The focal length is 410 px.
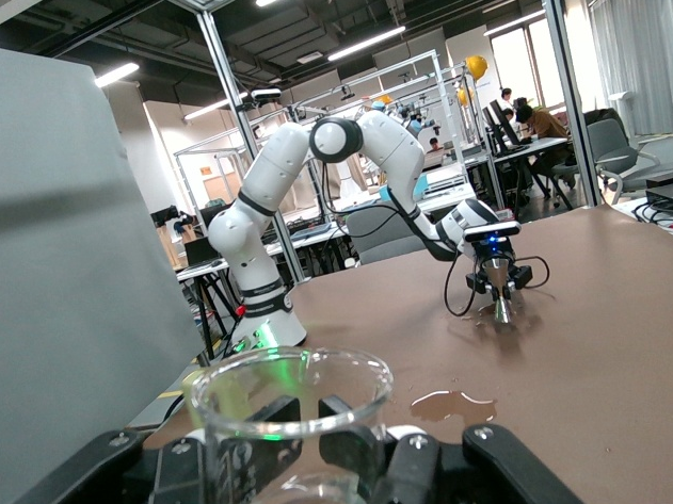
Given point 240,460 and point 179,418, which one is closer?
point 240,460

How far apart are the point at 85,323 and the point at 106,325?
0.293 ft

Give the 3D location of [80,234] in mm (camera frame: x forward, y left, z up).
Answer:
(1524, 948, 63)

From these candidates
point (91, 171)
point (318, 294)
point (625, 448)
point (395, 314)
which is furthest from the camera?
point (91, 171)

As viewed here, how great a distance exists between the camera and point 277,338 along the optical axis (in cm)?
106.8

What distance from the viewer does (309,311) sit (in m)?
1.360

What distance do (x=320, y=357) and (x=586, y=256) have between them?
1119 millimetres

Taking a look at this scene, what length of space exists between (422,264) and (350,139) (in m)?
0.643

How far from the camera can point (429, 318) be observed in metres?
1.015

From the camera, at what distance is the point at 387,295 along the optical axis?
1.270 m

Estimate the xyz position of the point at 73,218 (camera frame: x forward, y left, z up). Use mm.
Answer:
(1510, 967, 122)

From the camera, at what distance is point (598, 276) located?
92.5 centimetres

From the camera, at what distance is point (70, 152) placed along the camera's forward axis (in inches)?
61.96

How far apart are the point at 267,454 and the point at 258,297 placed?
3.192 feet

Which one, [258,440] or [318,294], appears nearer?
[258,440]

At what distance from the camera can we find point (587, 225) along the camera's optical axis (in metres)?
1.280

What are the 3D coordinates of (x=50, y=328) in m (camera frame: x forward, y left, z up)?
(1.324, 0.921, -0.248)

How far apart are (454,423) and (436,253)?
51.4 cm

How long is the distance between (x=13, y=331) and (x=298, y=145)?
3.343 feet

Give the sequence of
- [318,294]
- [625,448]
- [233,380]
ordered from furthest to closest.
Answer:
[318,294], [625,448], [233,380]

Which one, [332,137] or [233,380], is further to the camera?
[332,137]

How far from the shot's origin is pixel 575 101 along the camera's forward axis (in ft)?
4.471

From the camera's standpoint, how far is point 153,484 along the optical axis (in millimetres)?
98
